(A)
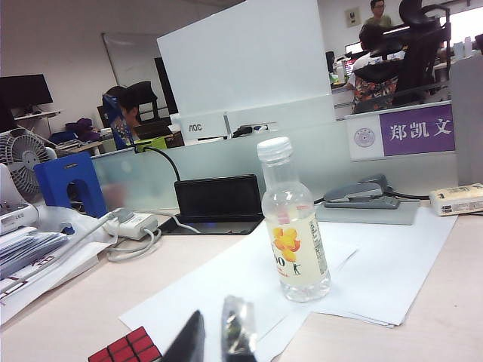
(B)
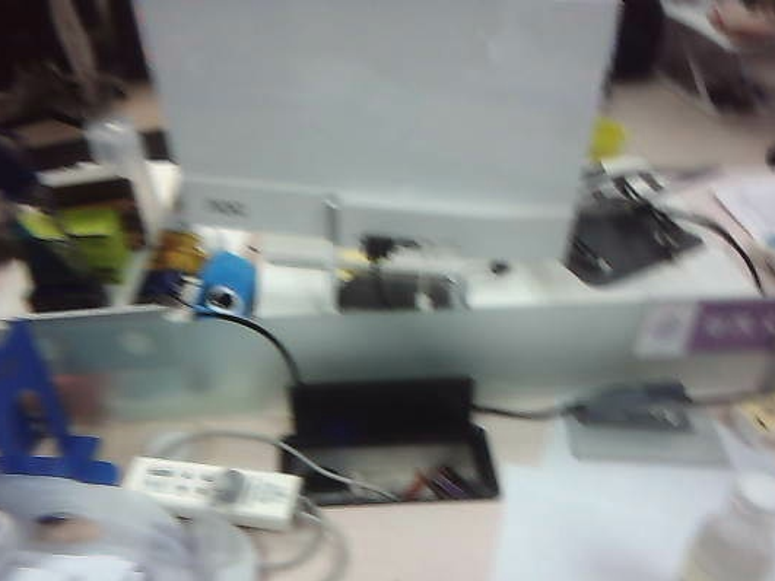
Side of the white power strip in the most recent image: left.
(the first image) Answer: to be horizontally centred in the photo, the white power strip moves left.
